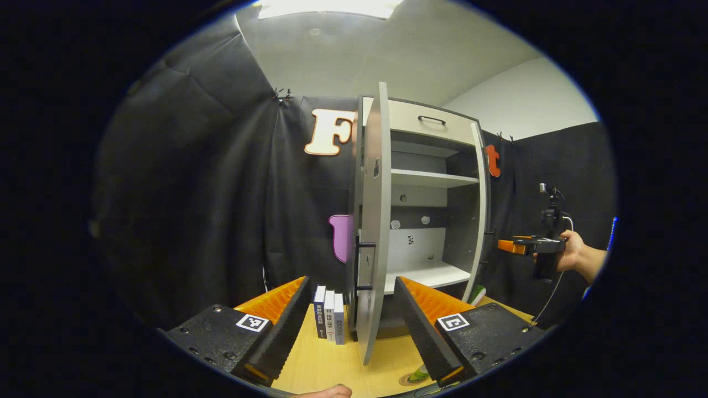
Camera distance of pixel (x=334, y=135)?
around 33.8 inches
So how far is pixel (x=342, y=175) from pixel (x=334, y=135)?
around 9.9 inches
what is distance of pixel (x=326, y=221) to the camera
around 32.4 inches
